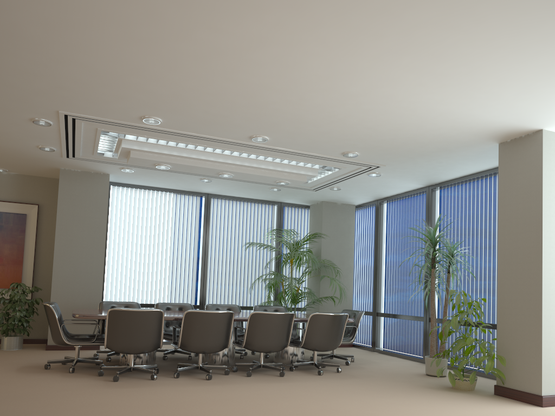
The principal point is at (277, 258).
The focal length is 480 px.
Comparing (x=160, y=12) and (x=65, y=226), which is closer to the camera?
(x=160, y=12)

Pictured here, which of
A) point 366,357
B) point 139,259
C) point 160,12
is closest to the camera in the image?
point 160,12

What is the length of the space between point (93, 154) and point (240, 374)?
12.7 feet

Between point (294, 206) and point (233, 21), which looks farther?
point (294, 206)

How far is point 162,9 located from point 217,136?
272 centimetres

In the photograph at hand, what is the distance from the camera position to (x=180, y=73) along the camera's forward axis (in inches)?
169

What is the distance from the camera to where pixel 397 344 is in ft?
29.6

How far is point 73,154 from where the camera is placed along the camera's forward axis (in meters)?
7.14

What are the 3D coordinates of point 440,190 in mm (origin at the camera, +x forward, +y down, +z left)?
(8215, -1177, -2799)

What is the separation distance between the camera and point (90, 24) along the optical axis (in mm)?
3547

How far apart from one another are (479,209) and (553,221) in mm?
2005

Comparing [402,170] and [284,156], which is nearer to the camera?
[284,156]

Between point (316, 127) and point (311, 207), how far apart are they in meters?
4.92

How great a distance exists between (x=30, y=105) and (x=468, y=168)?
230 inches

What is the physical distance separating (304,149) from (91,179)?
3984mm

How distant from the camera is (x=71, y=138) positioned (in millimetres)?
6335

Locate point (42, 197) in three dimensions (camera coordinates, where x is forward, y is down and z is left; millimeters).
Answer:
(8755, -1125, 4304)

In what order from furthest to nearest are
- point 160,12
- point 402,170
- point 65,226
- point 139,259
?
point 139,259 → point 65,226 → point 402,170 → point 160,12

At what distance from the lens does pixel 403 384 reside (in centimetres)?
611

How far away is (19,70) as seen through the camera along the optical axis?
4361mm

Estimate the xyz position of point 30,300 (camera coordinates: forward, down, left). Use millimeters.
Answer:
(7924, 689, 4093)

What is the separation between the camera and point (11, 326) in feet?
25.0

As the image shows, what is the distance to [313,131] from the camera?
18.7ft
